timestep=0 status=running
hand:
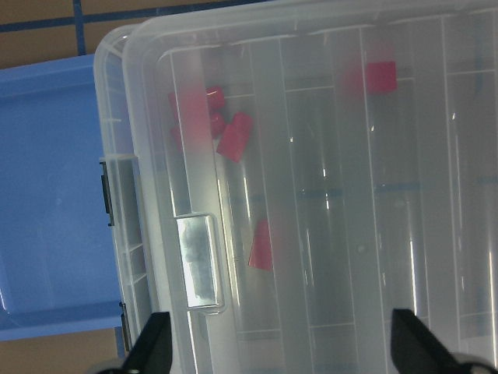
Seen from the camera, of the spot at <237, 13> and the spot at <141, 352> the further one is the spot at <237, 13>.
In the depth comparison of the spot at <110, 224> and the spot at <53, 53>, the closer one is the spot at <110, 224>.
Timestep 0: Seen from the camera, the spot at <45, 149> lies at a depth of 46 cm.
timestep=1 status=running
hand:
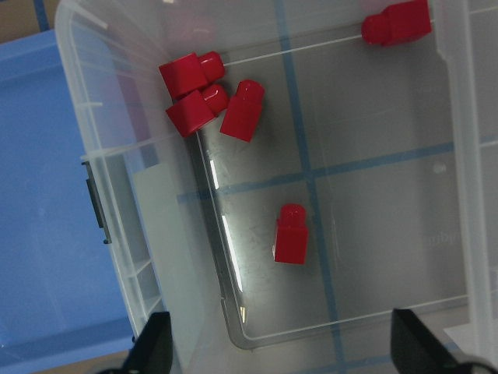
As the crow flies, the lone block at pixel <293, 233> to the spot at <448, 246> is 18 cm.
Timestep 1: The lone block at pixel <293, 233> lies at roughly 36 cm from the camera.
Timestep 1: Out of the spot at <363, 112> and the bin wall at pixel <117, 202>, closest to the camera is the bin wall at pixel <117, 202>.
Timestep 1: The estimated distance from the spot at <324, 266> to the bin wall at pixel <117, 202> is 26 cm.
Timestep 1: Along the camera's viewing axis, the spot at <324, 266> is 40 cm out.
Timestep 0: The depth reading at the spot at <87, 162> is 46 cm.
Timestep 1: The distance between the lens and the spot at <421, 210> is 39 cm.
